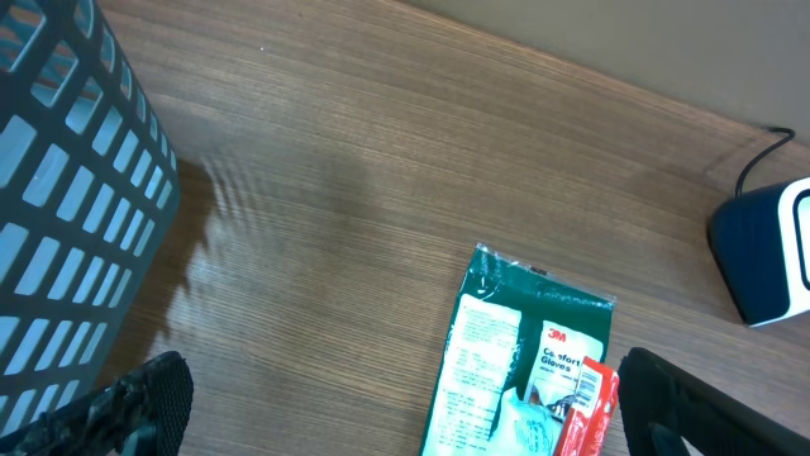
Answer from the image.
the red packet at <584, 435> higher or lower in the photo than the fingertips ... Lower.
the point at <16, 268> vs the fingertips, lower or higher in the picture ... Higher.
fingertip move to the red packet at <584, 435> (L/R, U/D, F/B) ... Right: 14.1 cm, down: 21.3 cm and forward: 14.5 cm.
